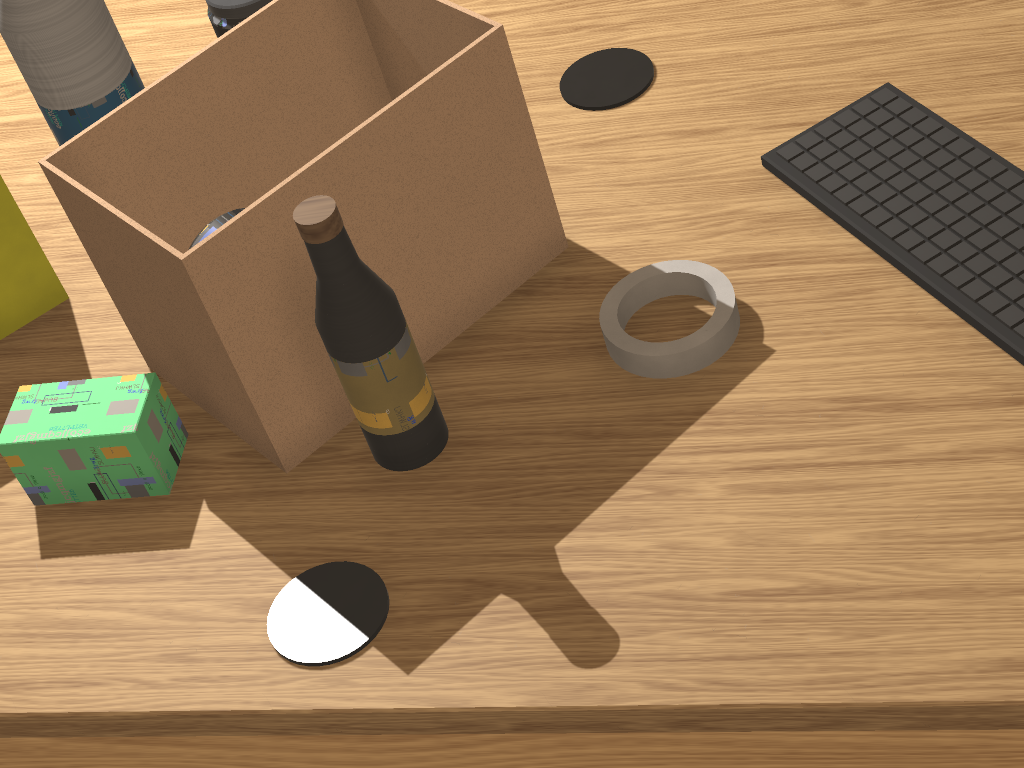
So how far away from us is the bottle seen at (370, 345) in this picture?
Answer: 1.29 m
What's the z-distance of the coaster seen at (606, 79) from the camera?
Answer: 1.65 m
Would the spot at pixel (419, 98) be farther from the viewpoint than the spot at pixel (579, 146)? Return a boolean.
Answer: false
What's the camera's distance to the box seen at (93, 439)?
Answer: 1.38 m
